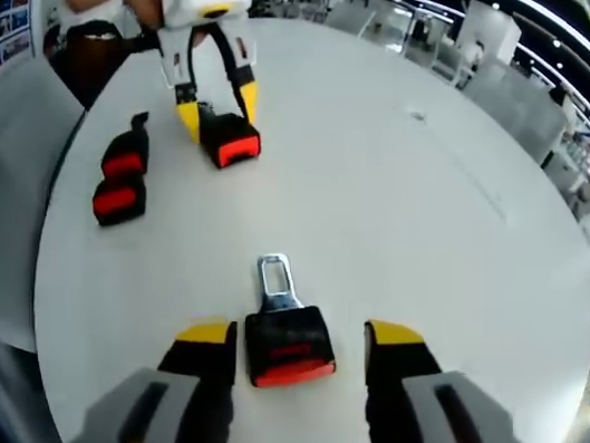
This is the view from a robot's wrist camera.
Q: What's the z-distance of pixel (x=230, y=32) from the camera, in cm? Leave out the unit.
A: 17.1
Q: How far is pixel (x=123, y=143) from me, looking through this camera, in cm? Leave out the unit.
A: 19.2
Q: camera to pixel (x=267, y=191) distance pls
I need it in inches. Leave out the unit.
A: 8.6
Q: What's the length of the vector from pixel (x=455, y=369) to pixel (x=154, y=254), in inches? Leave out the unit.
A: 10.6
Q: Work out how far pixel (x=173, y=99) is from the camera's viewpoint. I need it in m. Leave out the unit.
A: 0.318
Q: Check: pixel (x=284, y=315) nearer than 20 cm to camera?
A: yes
